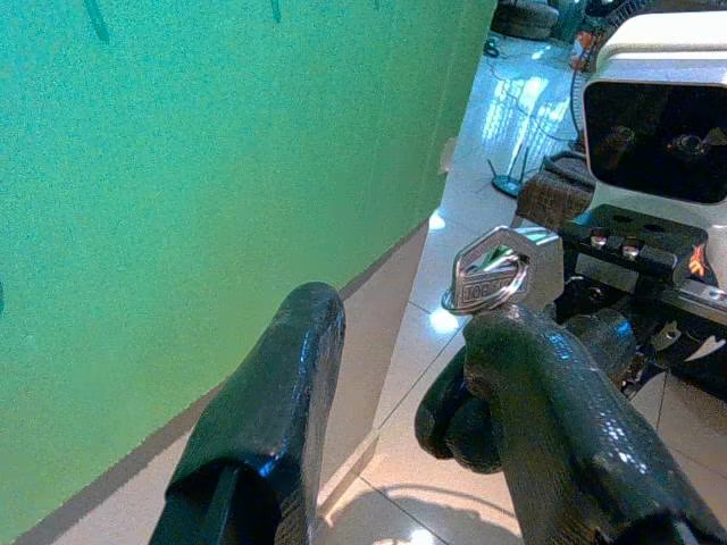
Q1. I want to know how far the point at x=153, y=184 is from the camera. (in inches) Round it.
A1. That's 9 inches.

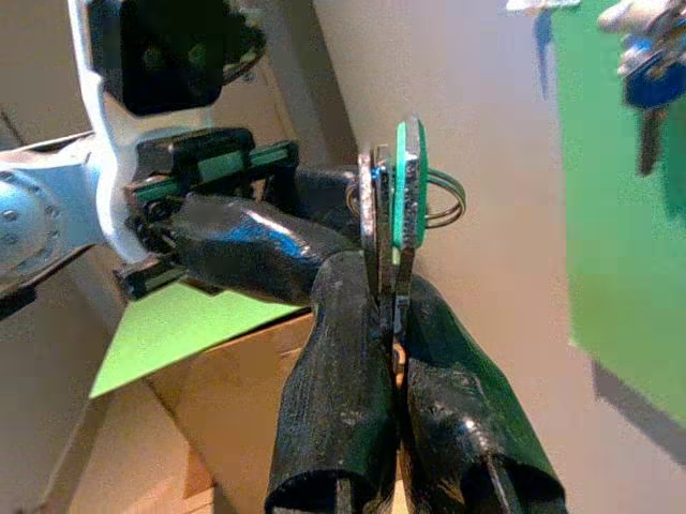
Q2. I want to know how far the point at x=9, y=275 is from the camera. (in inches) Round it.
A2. That's 8 inches.

